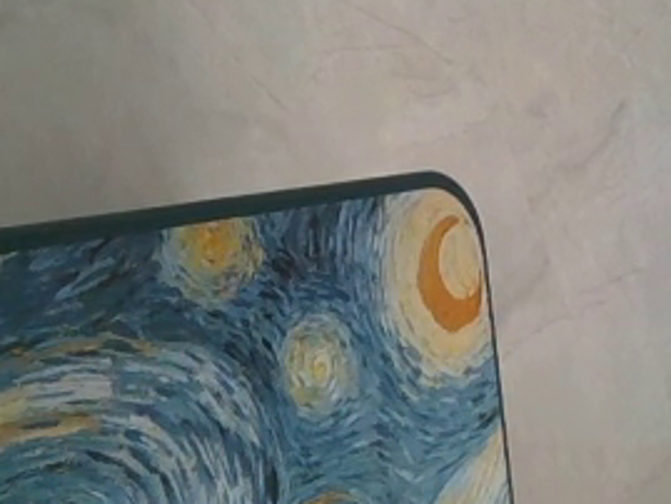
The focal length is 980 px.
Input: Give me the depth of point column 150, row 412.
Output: I'd estimate 120 mm.
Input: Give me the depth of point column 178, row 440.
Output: I'd estimate 123 mm.
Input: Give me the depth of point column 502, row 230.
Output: I'd estimate 328 mm.
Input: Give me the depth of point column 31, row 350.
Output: I'd estimate 108 mm.
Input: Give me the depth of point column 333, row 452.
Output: I'd estimate 145 mm.
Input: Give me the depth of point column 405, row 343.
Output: I'd estimate 160 mm.
